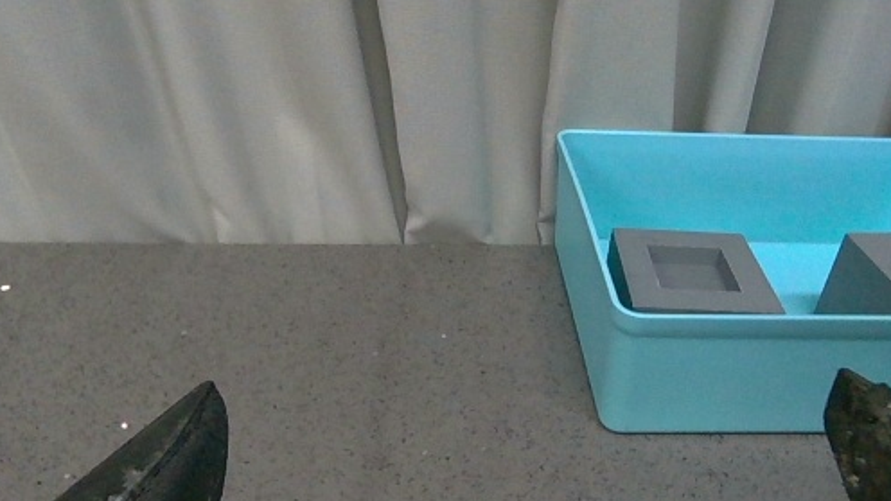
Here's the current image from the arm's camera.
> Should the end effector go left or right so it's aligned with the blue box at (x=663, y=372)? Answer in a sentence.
Compared with the jaws, the blue box at (x=663, y=372) is off to the right.
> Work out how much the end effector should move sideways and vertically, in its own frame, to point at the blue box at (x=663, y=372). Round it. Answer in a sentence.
To line the gripper up with the blue box at (x=663, y=372) in its own frame, it should move 11 cm right and 19 cm down.
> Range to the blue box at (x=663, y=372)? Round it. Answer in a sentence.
From the viewpoint of this photo, the blue box at (x=663, y=372) is 41 cm away.
